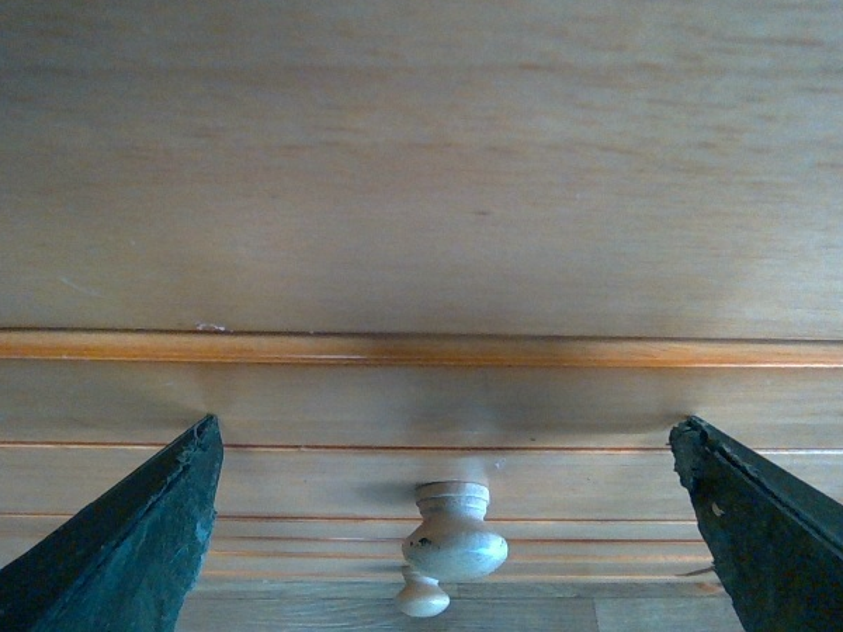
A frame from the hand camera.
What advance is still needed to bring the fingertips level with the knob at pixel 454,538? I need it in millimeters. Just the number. 8
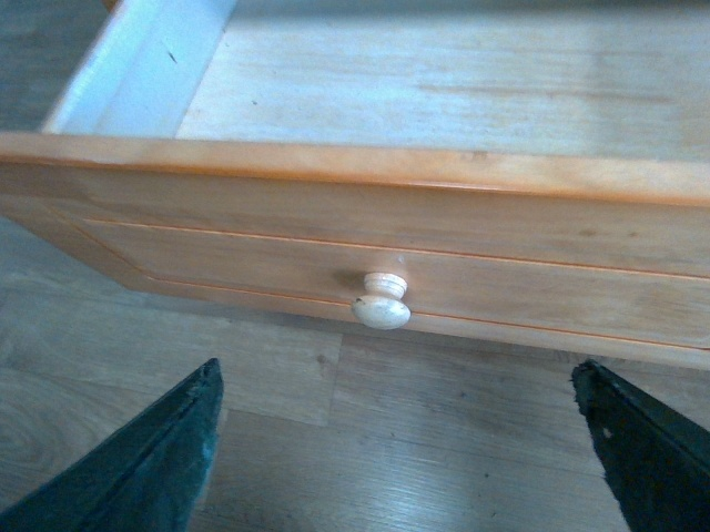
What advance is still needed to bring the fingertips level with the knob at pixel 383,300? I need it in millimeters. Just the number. 70
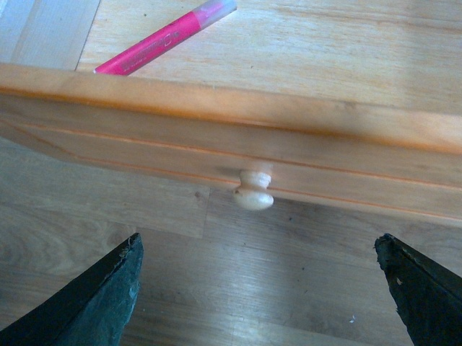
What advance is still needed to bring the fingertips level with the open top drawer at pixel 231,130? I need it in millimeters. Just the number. 30
